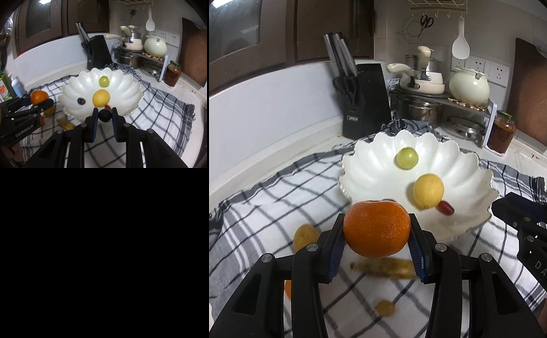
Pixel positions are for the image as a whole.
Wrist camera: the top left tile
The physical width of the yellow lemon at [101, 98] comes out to 5.6 centimeters.
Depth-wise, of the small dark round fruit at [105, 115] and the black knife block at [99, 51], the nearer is the small dark round fruit.
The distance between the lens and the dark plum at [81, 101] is 26.8 centimeters.
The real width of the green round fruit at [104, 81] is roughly 4.6 centimeters.
